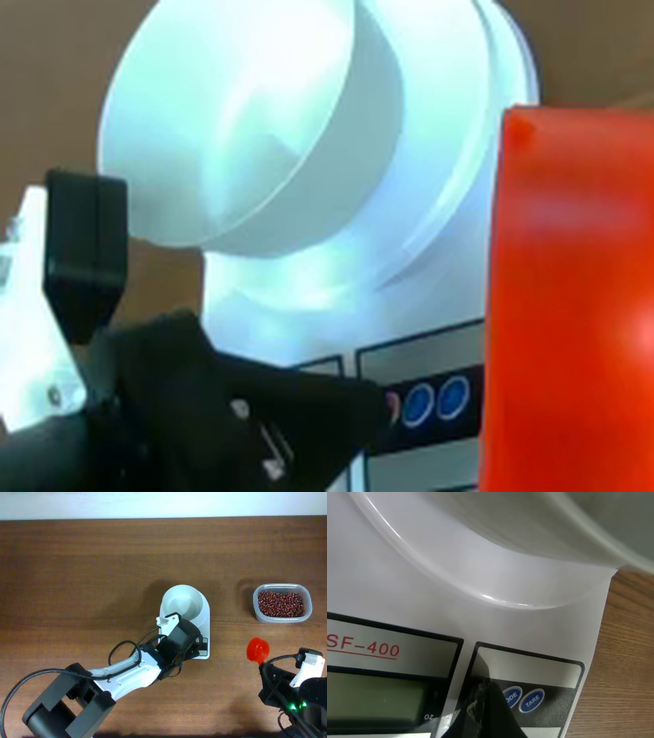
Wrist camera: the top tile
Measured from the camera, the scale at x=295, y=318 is 39.8 centimeters away.
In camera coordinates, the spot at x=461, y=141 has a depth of 35.8 centimeters.
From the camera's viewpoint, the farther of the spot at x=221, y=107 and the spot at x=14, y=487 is the spot at x=221, y=107.
